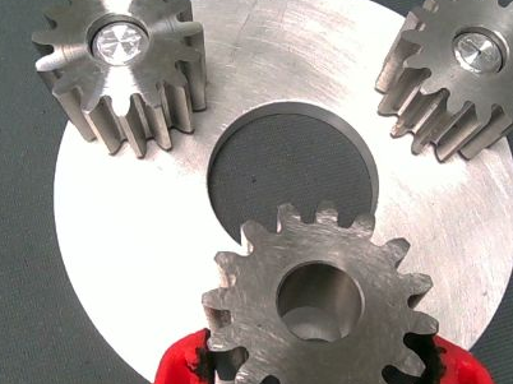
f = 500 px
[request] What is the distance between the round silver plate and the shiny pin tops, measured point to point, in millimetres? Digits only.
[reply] 59
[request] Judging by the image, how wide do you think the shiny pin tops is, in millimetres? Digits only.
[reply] 14
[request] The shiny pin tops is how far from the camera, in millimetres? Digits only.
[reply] 137
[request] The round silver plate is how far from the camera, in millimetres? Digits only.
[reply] 149
